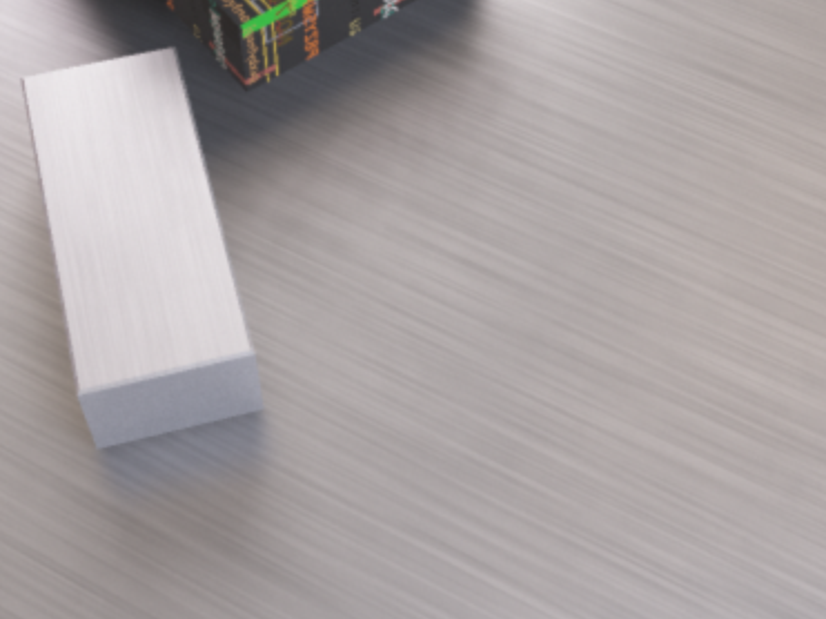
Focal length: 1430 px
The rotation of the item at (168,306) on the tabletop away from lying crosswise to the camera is 74 deg.
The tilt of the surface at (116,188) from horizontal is 0 deg.
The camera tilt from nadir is 32 deg.
